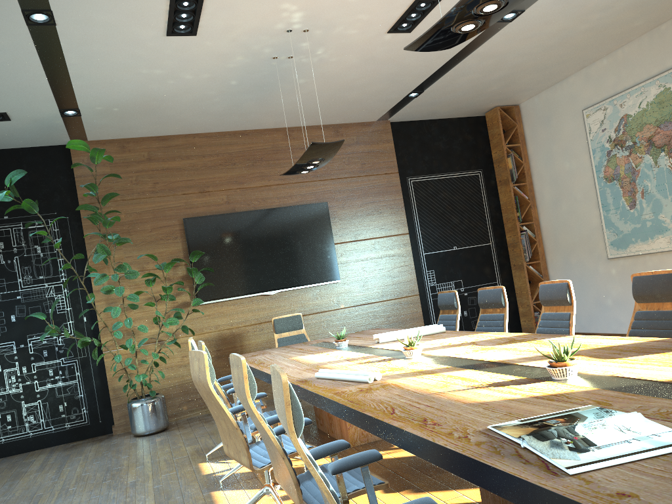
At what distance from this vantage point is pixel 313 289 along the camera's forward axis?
27.0 feet

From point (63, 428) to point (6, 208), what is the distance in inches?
110

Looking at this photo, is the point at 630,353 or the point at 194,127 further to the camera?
the point at 194,127

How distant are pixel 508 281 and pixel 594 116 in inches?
112

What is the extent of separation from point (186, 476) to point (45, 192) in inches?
172

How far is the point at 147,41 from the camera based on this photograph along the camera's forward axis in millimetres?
4998

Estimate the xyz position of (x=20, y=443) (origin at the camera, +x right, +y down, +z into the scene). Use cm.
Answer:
(-380, 198, 701)

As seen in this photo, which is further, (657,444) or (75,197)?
(75,197)

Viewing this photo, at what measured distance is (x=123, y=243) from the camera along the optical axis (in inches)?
250

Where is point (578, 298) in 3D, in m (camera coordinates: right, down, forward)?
(3.57, 0.30, 8.57)

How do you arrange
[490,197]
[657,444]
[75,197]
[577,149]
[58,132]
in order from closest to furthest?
[657,444] < [58,132] < [75,197] < [577,149] < [490,197]

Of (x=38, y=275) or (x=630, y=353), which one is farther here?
(x=38, y=275)

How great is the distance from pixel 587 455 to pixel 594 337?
221 centimetres

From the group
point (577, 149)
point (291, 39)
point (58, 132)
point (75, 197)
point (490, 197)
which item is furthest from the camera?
point (490, 197)

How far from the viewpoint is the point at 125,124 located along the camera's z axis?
7014 mm

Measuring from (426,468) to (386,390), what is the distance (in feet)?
4.56

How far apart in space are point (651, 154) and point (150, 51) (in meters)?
5.78

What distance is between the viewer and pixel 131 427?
6.86 meters

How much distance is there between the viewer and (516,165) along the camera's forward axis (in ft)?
30.2

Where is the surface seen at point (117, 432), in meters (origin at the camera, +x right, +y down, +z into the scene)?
(-2.72, 1.92, 7.25)

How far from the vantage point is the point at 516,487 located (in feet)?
5.01

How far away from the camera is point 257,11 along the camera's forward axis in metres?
4.80

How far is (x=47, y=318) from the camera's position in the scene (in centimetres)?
720
